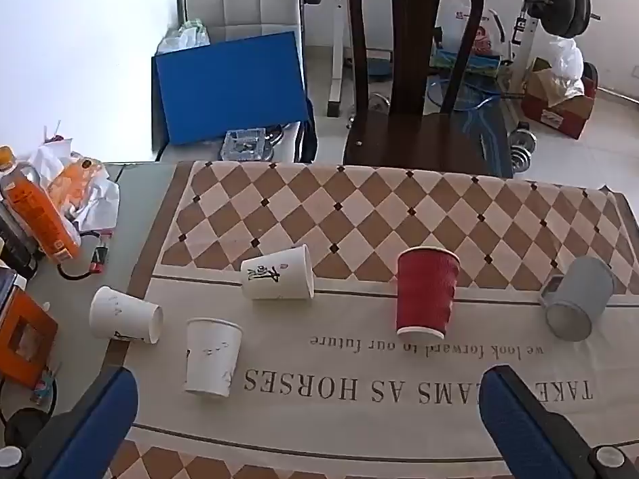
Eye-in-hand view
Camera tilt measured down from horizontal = 53°
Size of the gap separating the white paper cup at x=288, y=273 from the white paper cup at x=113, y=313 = 116 millimetres
